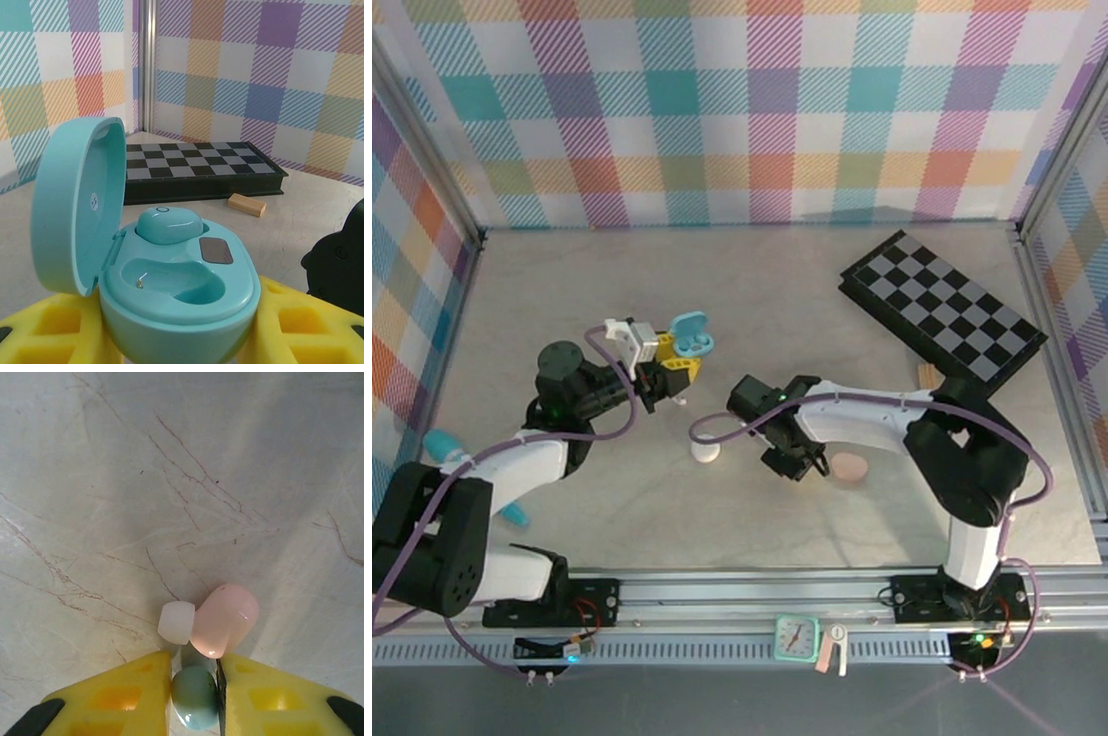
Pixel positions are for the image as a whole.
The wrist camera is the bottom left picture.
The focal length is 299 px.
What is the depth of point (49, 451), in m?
0.064
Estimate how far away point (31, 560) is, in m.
0.073
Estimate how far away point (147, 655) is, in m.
0.086
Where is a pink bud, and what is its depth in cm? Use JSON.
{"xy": [222, 619], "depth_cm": 7.8}
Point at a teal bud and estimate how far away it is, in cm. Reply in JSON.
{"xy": [195, 698], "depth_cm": 8.4}
